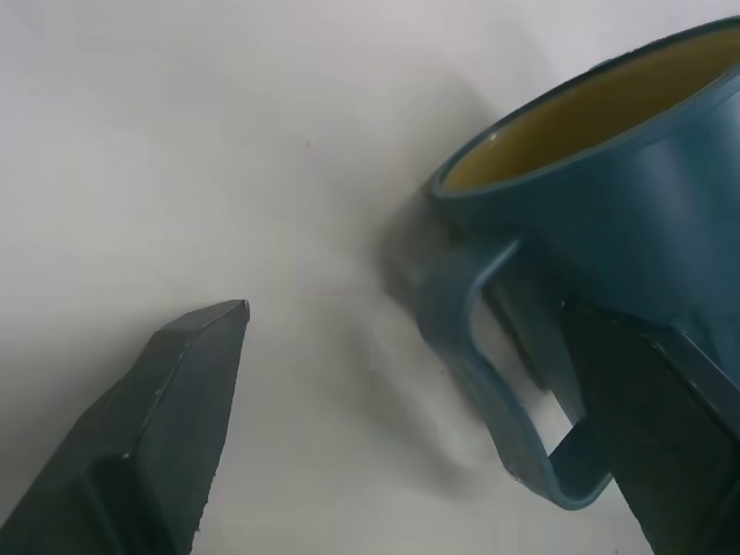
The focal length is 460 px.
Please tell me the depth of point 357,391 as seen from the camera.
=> roughly 12.2 cm
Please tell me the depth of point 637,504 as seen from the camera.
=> roughly 7.4 cm
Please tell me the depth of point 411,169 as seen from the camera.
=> roughly 13.6 cm
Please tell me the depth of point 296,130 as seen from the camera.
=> roughly 11.6 cm
